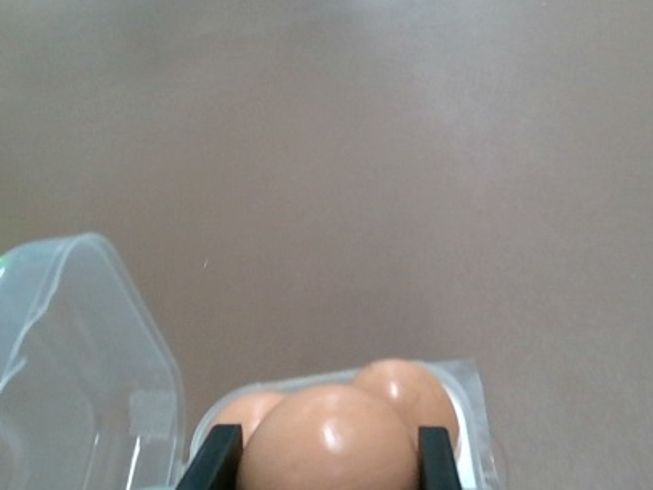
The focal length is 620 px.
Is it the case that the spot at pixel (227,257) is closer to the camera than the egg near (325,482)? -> No
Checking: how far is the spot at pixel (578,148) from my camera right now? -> 13.3 in
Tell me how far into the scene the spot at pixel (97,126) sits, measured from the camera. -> 18.9 in
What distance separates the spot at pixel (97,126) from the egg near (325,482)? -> 16.5 in
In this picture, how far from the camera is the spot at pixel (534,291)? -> 11.0 in
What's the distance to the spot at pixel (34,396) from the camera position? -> 8.2 in
